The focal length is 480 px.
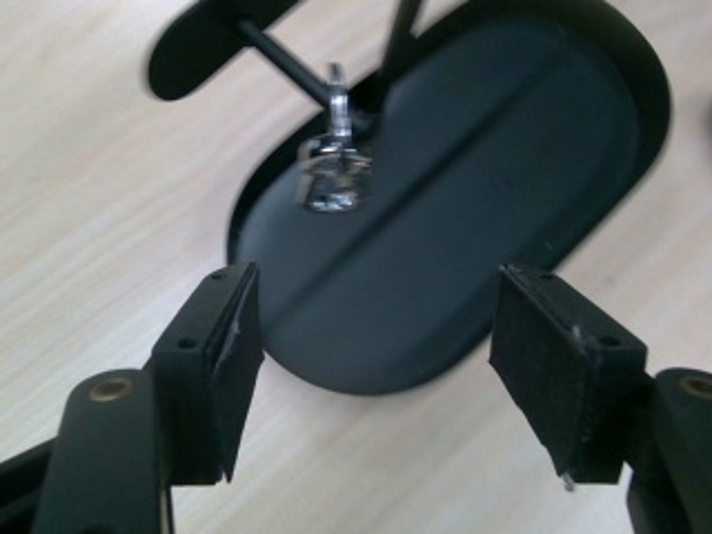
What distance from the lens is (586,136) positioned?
1.034 ft

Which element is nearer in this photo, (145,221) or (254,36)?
(254,36)

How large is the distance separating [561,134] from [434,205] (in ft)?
0.32

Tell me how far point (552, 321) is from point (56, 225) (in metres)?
0.28

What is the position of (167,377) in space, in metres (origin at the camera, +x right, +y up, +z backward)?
(-0.027, -0.016, -0.069)

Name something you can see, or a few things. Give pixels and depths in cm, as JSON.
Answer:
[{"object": "keys", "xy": [332, 172], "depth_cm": 12.5}]

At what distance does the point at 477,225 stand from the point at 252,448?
18.1 cm

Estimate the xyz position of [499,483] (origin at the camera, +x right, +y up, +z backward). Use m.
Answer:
(0.077, -0.118, -0.266)

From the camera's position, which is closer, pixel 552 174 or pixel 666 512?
pixel 666 512

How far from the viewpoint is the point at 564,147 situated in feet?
1.02

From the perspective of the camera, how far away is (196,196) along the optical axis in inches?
11.07

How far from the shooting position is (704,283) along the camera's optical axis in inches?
12.02

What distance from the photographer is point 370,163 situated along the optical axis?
0.29 metres

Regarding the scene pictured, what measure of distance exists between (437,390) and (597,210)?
5.93 inches

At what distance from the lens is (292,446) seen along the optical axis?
259mm

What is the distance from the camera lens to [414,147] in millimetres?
300

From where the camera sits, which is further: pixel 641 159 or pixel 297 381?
pixel 641 159

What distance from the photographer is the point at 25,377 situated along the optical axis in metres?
0.25
